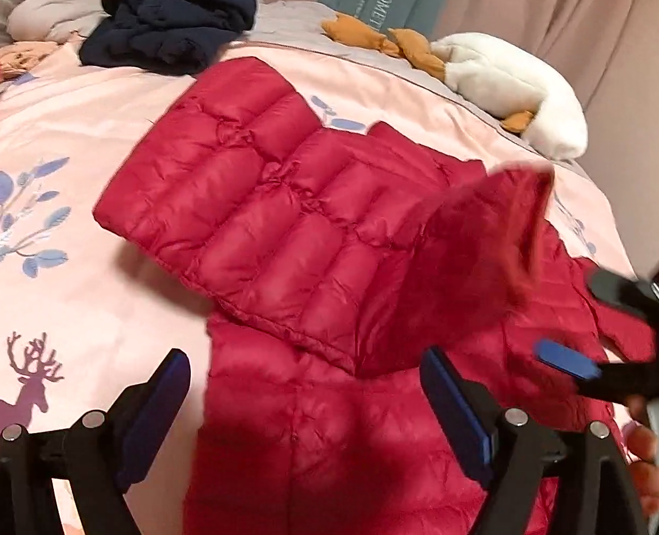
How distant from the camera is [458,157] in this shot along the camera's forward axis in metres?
0.517

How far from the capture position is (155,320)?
17.1cm

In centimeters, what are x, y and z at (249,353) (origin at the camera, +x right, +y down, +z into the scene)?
(-4.3, 4.7, 16.8)

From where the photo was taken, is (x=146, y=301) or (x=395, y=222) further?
(x=395, y=222)

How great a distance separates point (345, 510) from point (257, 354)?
0.098 meters

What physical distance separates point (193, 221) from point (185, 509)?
0.143m

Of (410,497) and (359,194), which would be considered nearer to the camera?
(410,497)

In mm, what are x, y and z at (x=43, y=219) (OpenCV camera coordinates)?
(-217, -36, 174)

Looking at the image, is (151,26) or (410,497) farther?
(151,26)

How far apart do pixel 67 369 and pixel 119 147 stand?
0.223 meters

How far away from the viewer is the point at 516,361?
22.4cm

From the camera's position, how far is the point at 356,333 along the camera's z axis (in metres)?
0.183

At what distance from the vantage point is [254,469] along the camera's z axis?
13.0 cm

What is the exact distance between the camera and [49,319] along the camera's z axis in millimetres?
137

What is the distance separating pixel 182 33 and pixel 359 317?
488mm

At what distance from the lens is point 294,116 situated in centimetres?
19.0

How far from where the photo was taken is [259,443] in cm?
14.0
